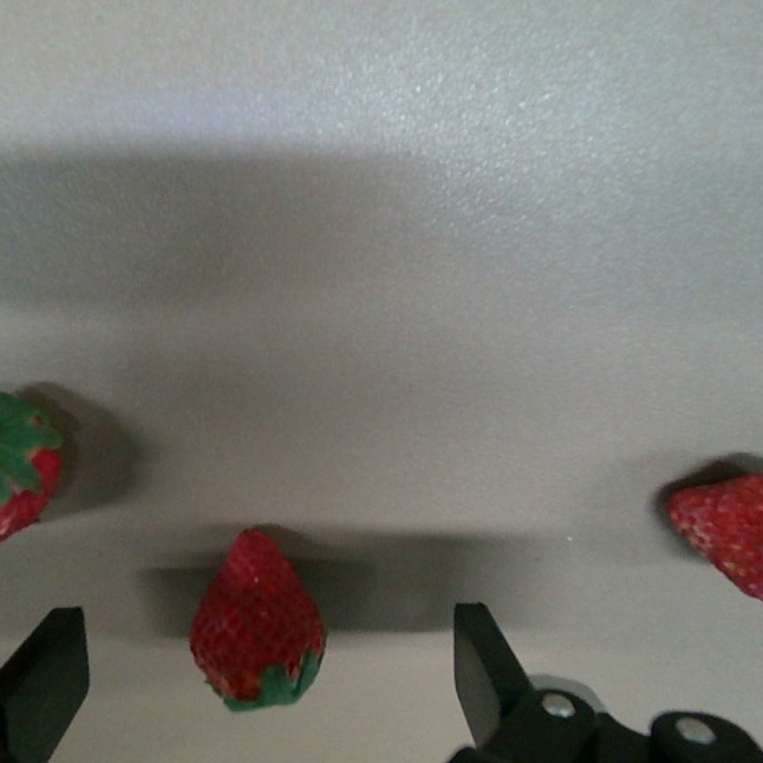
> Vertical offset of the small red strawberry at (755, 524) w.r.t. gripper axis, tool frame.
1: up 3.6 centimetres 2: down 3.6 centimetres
1
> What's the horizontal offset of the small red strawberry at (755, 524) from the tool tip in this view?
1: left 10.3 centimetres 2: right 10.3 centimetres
2
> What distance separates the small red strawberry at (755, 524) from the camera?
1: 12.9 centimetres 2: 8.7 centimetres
1
